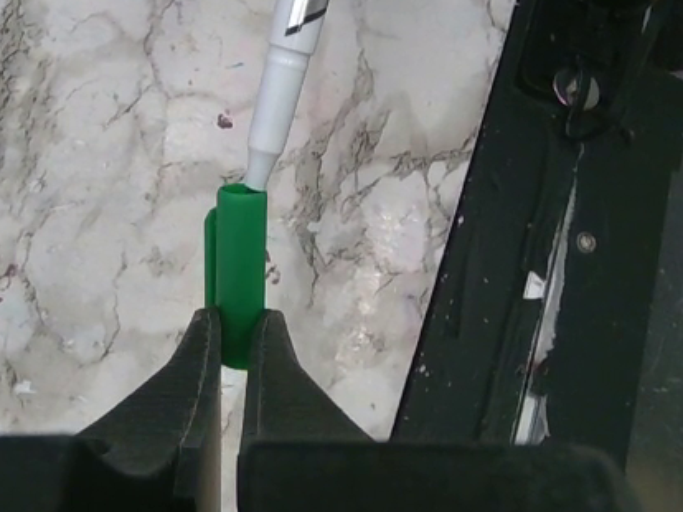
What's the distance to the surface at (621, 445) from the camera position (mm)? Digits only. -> 362
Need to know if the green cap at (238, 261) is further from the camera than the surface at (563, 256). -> no
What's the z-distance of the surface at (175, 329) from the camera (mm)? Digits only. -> 317
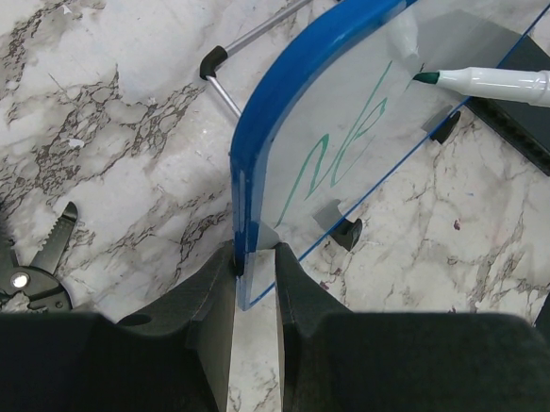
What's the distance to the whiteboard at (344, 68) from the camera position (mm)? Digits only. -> 72
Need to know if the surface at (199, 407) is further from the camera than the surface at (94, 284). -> no
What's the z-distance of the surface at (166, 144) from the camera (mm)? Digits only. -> 244
